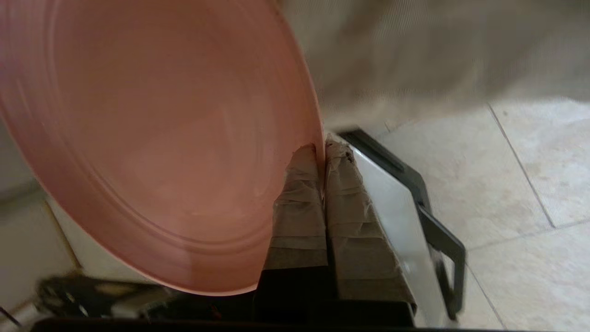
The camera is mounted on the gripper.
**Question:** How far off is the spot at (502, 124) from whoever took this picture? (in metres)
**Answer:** 0.555m

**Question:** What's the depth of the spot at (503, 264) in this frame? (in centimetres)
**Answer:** 66.2cm

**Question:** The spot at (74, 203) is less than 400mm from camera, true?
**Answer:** yes

